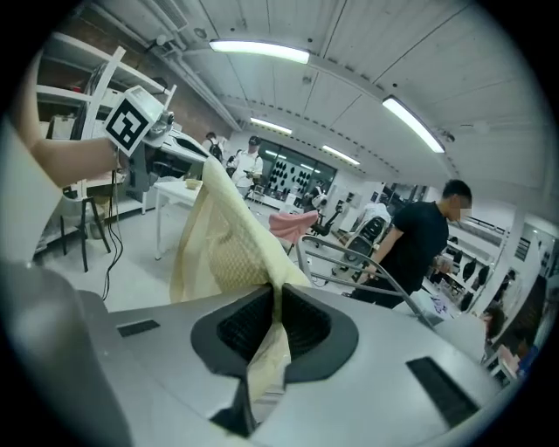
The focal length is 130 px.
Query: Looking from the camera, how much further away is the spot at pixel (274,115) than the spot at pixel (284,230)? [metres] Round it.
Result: ~0.8 m
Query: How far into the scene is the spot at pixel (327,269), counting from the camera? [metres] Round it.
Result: ~2.3 m
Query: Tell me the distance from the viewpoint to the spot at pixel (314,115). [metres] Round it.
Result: ~2.6 m
